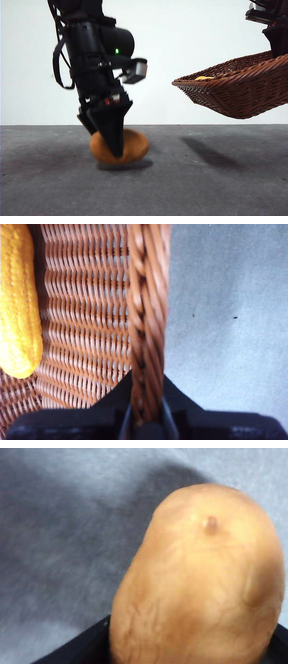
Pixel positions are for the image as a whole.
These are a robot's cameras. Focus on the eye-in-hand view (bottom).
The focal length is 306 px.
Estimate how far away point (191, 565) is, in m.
0.085
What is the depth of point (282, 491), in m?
0.152
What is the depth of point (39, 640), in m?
0.151
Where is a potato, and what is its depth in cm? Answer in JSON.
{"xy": [196, 601], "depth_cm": 8.4}
